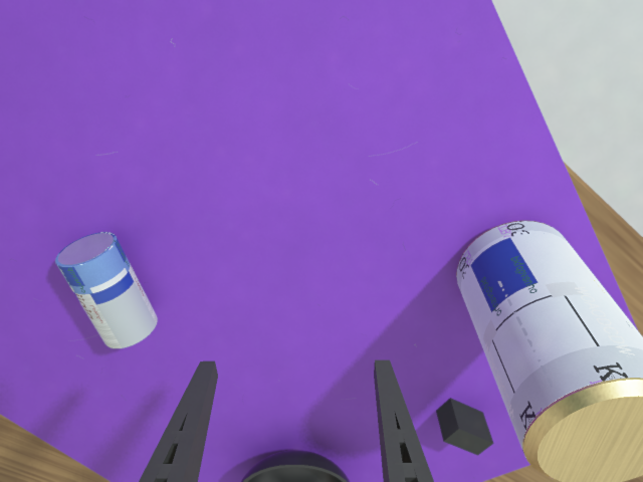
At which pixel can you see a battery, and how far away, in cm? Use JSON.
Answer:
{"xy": [108, 289], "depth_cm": 26.5}

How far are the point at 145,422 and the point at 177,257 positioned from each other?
0.531 ft

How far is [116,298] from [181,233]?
5.0 cm

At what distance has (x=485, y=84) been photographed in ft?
0.78

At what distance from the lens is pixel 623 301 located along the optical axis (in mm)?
312

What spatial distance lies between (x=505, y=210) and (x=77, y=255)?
0.775 feet

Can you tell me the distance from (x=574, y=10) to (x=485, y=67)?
832mm

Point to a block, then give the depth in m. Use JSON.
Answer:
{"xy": [463, 427], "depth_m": 0.343}

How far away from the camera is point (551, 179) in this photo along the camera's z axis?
0.26 meters

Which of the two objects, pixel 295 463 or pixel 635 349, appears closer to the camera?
pixel 635 349

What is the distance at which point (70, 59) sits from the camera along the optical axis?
228 millimetres

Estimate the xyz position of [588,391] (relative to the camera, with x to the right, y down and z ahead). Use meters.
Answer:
(0.098, 0.055, 0.180)

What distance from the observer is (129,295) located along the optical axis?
10.82 inches

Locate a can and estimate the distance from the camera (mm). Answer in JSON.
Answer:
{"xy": [557, 352], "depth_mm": 197}

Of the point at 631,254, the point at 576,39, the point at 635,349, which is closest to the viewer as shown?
the point at 635,349

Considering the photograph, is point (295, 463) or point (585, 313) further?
point (295, 463)

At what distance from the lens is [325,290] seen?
0.30 m

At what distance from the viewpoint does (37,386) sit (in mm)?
351

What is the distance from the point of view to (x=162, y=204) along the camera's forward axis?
27.1 centimetres

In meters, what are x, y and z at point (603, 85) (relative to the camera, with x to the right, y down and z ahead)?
(0.557, -0.307, 0.964)
